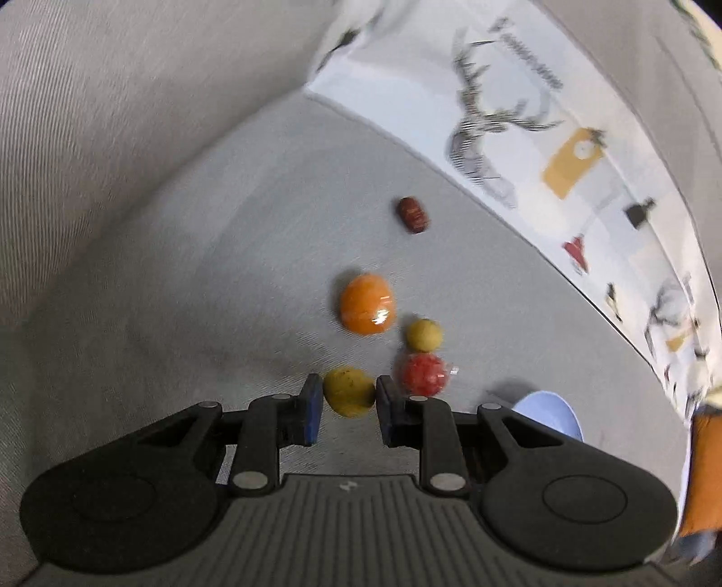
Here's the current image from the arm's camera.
What's the orange fruit near 367,298's width?
A. 0.006 m B. 0.036 m C. 0.020 m D. 0.011 m
B. 0.036 m

please estimate depth for the red fruit near 424,375
A. 0.027 m B. 0.110 m C. 0.224 m D. 0.054 m
C. 0.224 m

The orange fruit near 367,298 and the yellow fruit near 349,392: which one is nearer to the camera?
A. the yellow fruit B. the orange fruit
A. the yellow fruit

